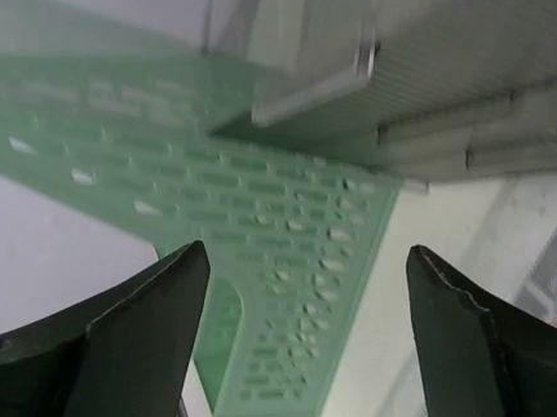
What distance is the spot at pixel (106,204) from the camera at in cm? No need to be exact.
~30 centimeters
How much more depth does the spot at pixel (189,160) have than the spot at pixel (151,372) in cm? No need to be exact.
~19 centimeters
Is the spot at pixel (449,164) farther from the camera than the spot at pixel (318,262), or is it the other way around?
the spot at pixel (318,262)
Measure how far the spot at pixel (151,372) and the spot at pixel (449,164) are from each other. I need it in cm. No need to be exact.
~20 centimeters
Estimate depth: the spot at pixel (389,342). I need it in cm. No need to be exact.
~34 centimeters
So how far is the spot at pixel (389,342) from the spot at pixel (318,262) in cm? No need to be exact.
~7 centimeters
